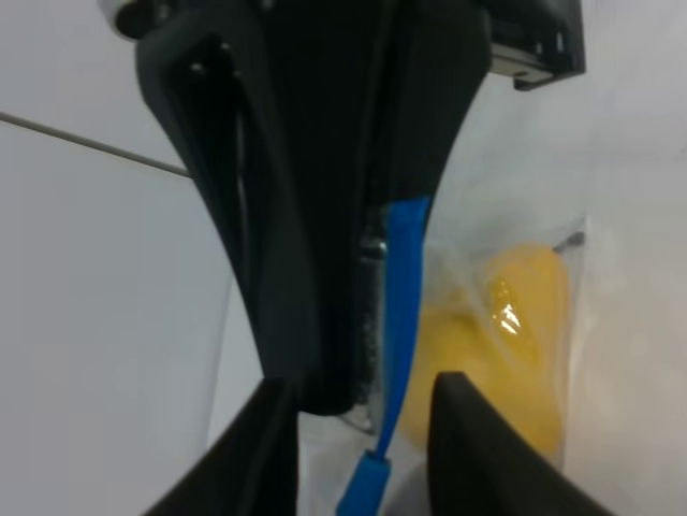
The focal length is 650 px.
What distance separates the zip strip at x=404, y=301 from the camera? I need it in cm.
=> 11.0
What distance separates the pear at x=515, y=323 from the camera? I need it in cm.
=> 23.1
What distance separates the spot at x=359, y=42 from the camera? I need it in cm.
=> 10.2
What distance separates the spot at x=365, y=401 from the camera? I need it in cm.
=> 11.6
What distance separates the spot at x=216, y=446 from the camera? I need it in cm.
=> 9.5
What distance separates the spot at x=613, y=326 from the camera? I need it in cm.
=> 24.2
